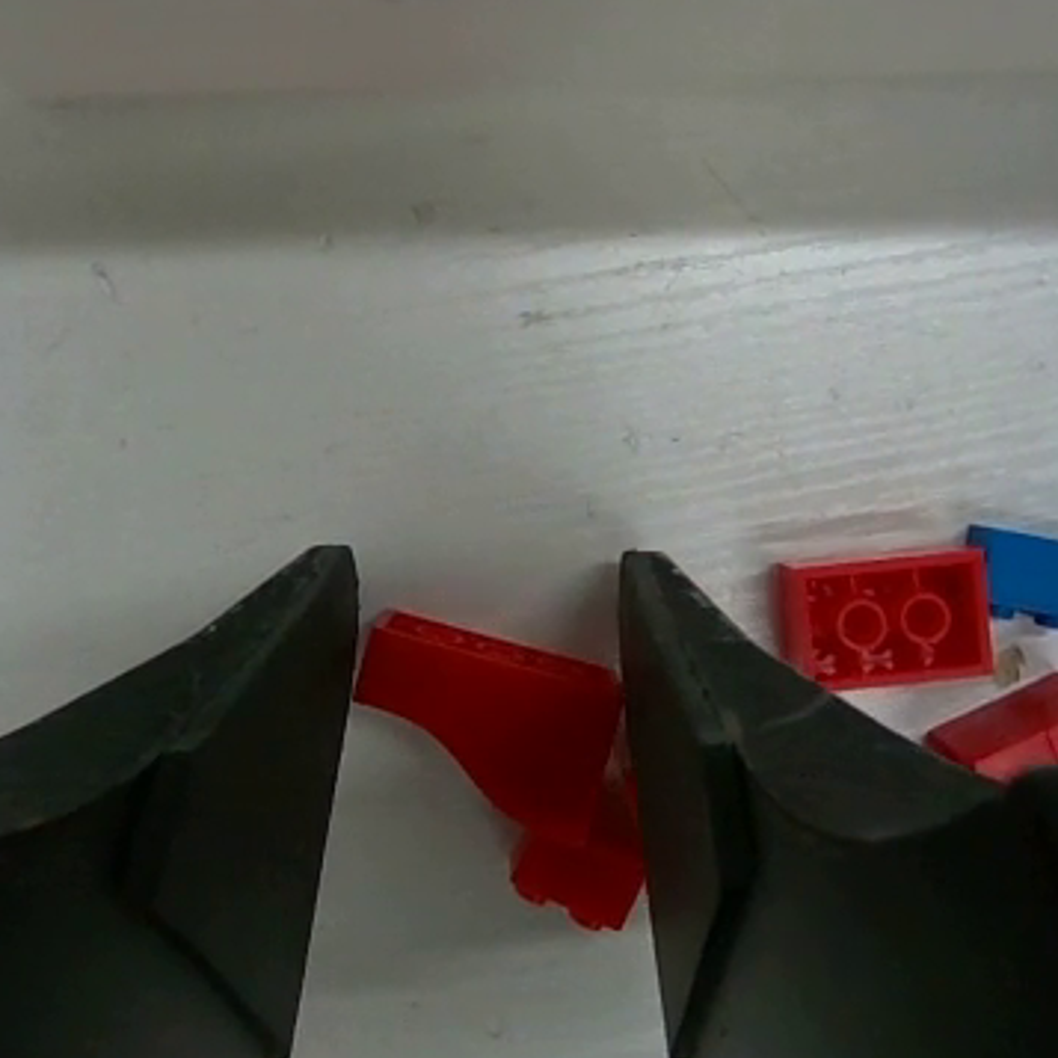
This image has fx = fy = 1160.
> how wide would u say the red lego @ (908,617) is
16 mm
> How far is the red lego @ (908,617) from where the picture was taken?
It's roughly 146 mm from the lens.
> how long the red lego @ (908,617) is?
Maybe 25 mm.
